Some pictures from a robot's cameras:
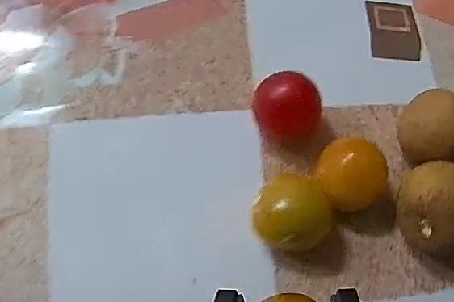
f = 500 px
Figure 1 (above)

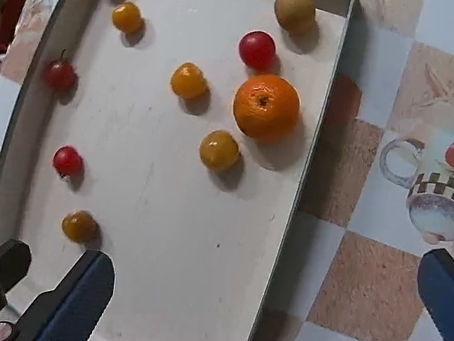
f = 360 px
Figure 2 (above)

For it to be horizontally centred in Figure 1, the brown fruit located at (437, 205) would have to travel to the left.
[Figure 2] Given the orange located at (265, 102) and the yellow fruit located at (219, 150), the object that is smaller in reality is the yellow fruit.
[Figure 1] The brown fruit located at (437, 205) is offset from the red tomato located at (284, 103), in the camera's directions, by 4 centimetres right, 3 centimetres down and 1 centimetre back.
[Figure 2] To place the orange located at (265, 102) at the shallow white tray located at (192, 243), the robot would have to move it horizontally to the left in the image.
